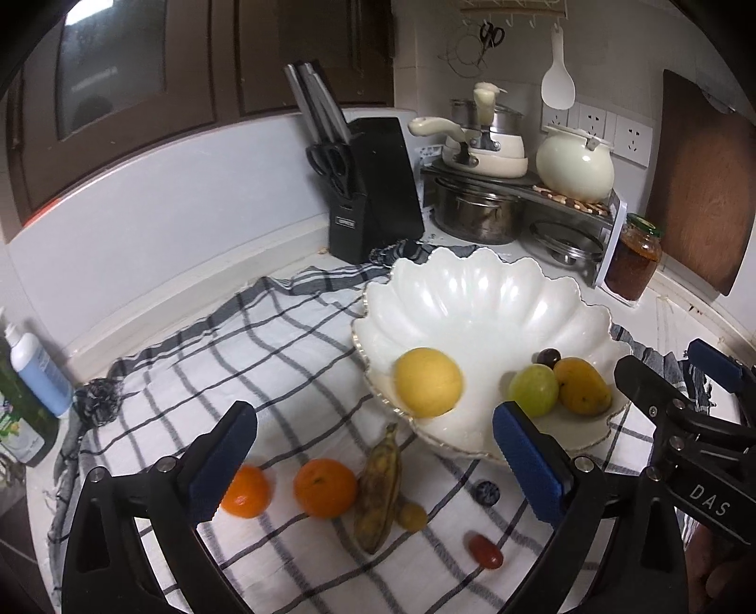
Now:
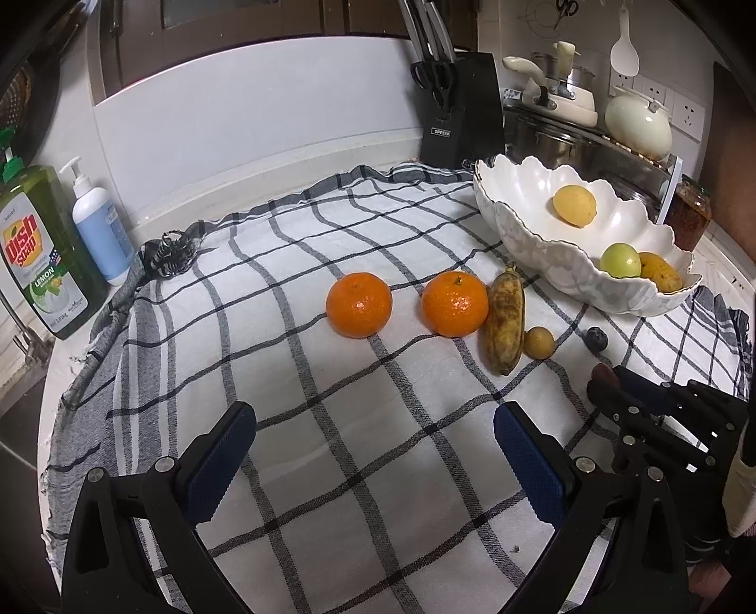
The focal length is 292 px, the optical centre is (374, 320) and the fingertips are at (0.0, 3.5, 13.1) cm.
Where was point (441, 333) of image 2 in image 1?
[315, 515]
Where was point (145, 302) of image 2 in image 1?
[88, 456]
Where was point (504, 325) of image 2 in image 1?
[367, 515]
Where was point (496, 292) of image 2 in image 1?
[367, 473]
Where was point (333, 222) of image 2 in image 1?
[231, 365]
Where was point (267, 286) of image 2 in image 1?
[176, 451]
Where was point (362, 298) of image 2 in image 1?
[238, 497]
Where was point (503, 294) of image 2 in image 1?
[372, 477]
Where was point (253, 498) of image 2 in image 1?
out of view
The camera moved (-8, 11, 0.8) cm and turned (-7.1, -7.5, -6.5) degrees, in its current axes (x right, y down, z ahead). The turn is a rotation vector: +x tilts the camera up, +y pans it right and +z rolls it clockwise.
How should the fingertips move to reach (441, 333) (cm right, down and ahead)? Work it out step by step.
Match in image 1: (315, 515)
Lens distortion: too large to triangulate
Depth ≈ 19.4 cm
Right of the camera = (x − centre x) × depth / focal length = (441 − 374) × 19.4 / 292 = 4.5 cm
Down from the camera = (y − centre y) × depth / focal length = (333 − 320) × 19.4 / 292 = 0.9 cm
From the fingertips = (right, down, depth) − fingertips = (4.5, 0.9, 19.4) − (0.0, 3.5, 13.1) = (4.5, -2.6, 6.3) cm
Would closing now pinch that exact spot? no
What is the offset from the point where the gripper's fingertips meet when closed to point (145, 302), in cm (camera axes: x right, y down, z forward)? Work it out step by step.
Match in image 1: (88, 456)
Lens distortion: too large to triangulate
Depth ≈ 22.7 cm
Right of the camera ≈ -23.1 cm
Down from the camera ≈ -1.8 cm
From the fingertips = (right, down, depth) − fingertips = (-23.1, -1.8, 22.7) − (0.0, 3.5, 13.1) = (-23.1, -5.3, 9.6) cm
Would closing now pinch that exact spot? no
